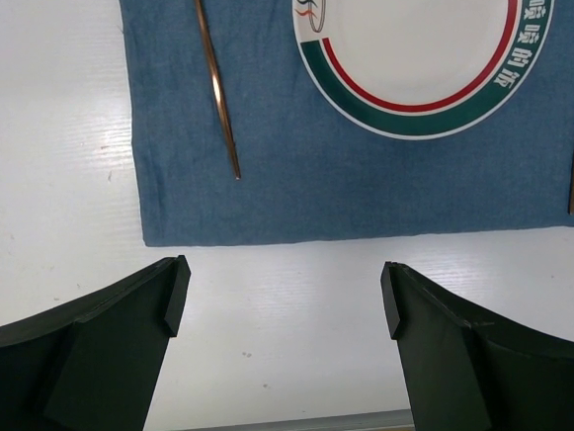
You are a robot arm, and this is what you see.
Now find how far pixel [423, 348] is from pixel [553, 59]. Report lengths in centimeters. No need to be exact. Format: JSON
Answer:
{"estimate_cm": 33}
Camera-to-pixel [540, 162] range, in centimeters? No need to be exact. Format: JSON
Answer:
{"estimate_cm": 34}
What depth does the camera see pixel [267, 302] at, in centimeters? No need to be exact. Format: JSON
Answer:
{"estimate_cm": 37}
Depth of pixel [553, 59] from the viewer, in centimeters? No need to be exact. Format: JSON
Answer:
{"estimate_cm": 32}
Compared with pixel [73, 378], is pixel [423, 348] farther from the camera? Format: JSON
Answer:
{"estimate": true}
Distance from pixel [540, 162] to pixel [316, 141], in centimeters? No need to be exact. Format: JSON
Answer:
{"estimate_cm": 20}
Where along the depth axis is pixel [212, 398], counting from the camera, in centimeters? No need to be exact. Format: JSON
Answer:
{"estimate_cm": 40}
